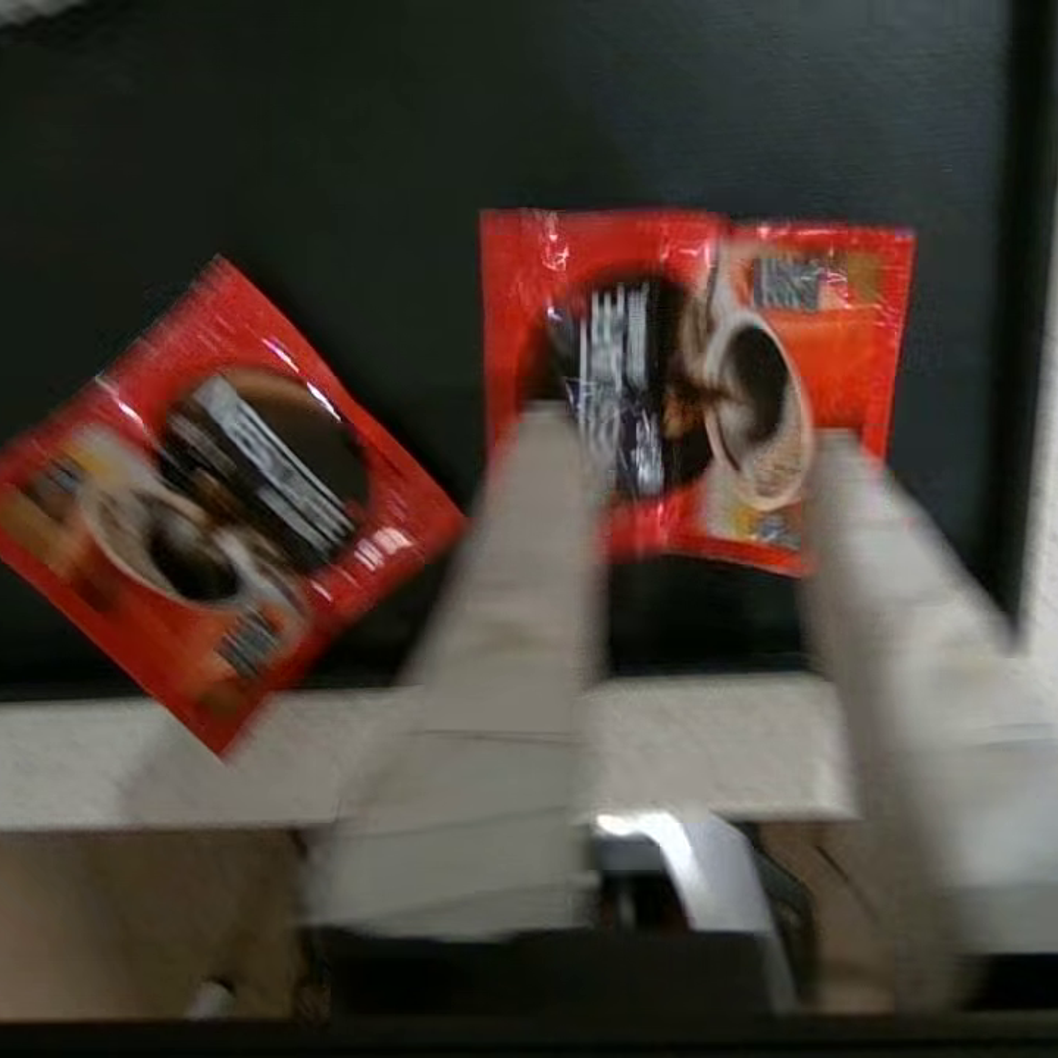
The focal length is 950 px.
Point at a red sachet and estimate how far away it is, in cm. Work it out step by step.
Location: (210, 509)
Edge pixels: (76, 624), (340, 385)
Apparent size = sqrt((340 - 76)**2 + (624 - 385)**2) = 356 px
Real size ~ 6.2 cm
Distance from the camera = focal length * real size / apparent size = 950 * 6.2 / 356 = 16.5 cm
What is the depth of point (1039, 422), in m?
0.162
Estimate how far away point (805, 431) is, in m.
0.161
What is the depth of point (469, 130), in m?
0.161
